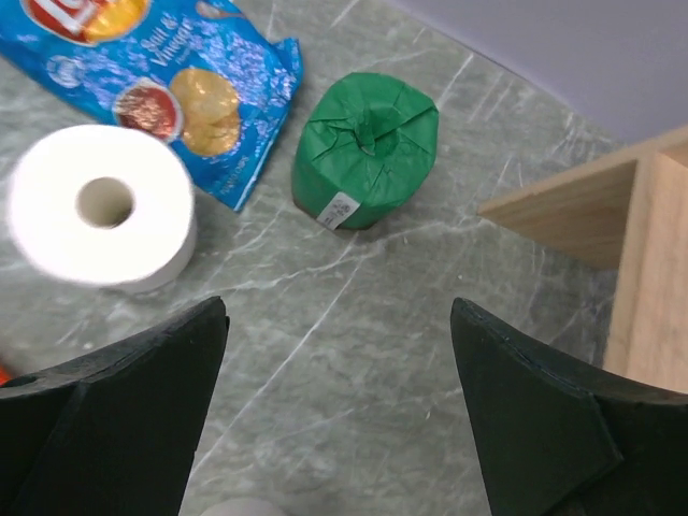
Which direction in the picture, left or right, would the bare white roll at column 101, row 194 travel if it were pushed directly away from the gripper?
left

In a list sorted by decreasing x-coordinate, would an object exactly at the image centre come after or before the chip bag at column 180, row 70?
before

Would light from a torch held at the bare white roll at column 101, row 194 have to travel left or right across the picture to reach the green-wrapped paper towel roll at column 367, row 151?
right

